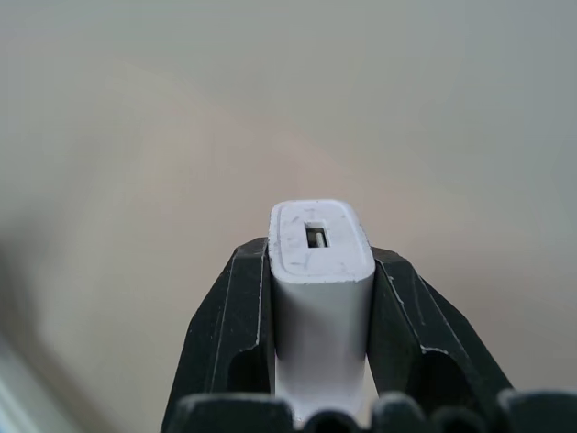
<question>Give me the range from the camera to pixel (252, 246). In inches, please. Just the number.</question>
<answer>3.4</answer>
<question>Locate the white charger and estimate the distance from the camera (inches). If it isn't there, say not visible.</question>
<answer>(320, 274), 2.9 in</answer>
